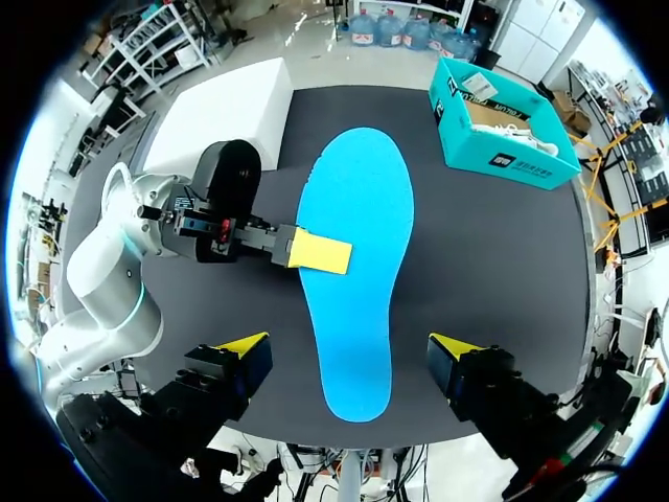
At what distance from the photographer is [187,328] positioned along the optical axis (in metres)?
0.433

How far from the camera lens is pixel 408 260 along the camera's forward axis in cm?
43.9

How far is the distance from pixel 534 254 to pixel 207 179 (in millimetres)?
667

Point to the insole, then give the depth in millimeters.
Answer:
[355,263], 155 millimeters

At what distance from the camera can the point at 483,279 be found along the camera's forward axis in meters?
0.427

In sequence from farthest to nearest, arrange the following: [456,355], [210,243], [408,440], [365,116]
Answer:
[365,116] → [408,440] → [210,243] → [456,355]

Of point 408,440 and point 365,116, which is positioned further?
point 365,116

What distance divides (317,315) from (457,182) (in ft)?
1.529

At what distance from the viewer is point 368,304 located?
6.21 inches

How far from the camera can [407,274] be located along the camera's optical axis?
0.435 meters

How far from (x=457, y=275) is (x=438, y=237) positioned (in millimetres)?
91

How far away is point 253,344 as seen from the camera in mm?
84

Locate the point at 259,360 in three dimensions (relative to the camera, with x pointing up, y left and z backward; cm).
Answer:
(-4.6, 4.1, -8.6)

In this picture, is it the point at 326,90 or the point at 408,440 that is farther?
the point at 326,90

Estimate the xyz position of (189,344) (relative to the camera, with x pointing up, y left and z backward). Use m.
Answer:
(-0.228, 0.419, -0.428)

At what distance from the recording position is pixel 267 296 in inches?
17.23

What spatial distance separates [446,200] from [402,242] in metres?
0.369

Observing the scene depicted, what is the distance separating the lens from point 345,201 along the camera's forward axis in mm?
161
